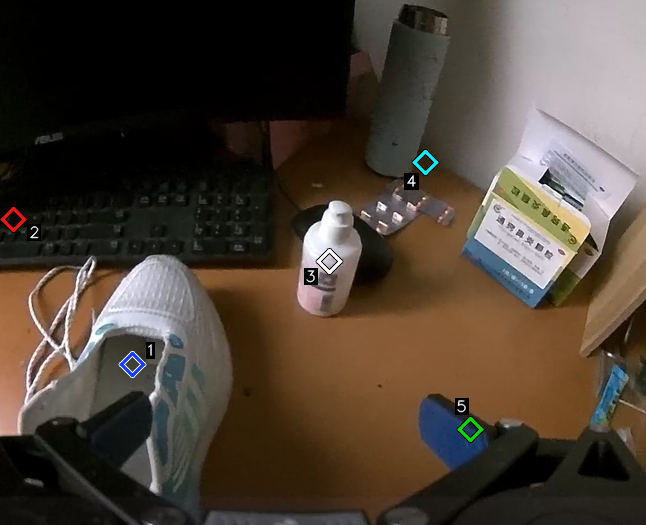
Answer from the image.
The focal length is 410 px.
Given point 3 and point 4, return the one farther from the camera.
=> Point 4.
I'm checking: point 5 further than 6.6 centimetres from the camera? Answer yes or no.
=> Yes.
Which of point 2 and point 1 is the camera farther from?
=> Point 2.
